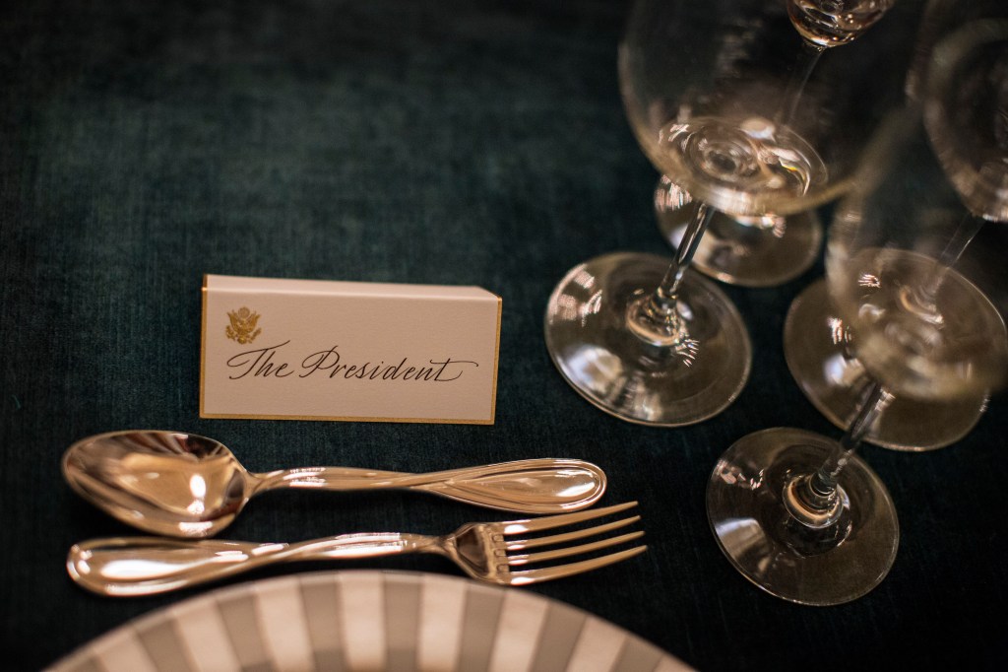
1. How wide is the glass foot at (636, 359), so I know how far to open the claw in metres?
0.077 m
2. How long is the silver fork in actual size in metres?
0.170 m
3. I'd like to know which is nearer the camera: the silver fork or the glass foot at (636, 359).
The silver fork
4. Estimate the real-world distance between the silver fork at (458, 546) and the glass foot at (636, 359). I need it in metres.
0.114 m
